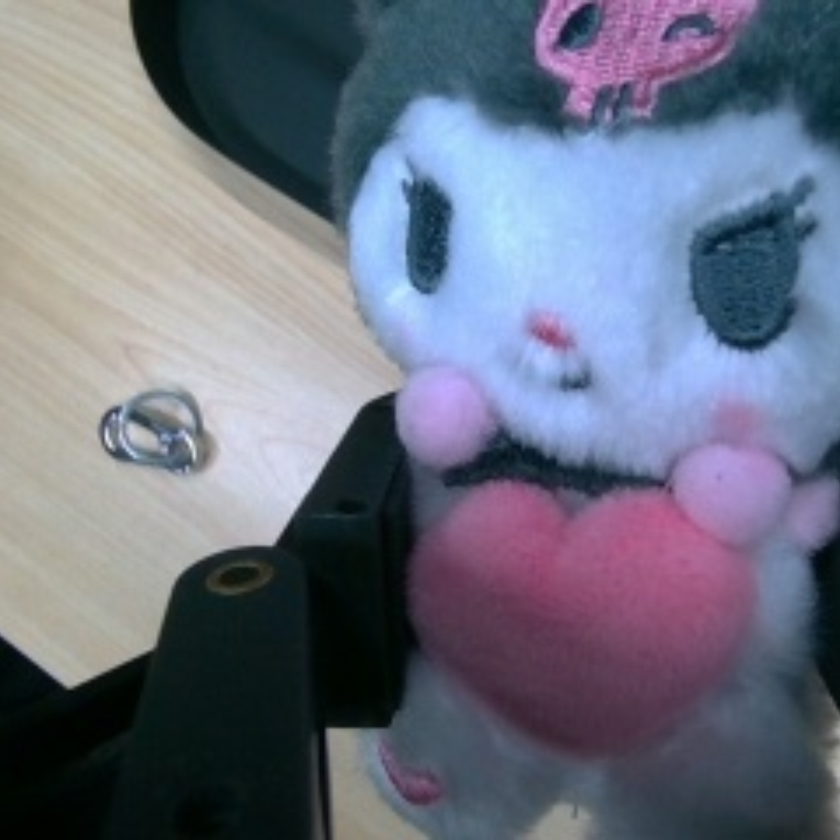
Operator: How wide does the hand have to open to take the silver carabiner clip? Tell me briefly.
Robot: 3.1 cm wide.
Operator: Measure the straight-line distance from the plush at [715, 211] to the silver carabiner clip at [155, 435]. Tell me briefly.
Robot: 30.7 cm
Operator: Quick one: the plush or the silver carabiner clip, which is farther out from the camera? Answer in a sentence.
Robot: That would be the silver carabiner clip.
